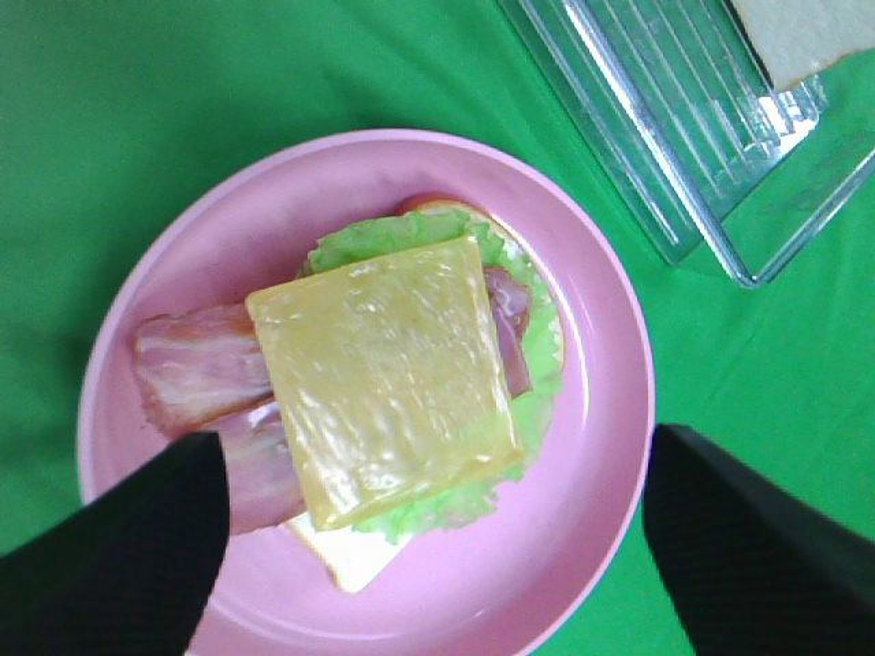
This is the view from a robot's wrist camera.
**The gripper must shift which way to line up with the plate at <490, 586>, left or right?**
Relative to the end effector, the plate at <490, 586> falls on the right.

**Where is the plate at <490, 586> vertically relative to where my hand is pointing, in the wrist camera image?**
In the wrist camera image, the vertical offset of the plate at <490, 586> from the gripper's pointing line is 13.6 centimeters down.

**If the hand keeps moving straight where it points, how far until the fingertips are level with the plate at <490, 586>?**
The remaining forward travel before the fingers are even with the plate at <490, 586> is 11.5 centimeters.

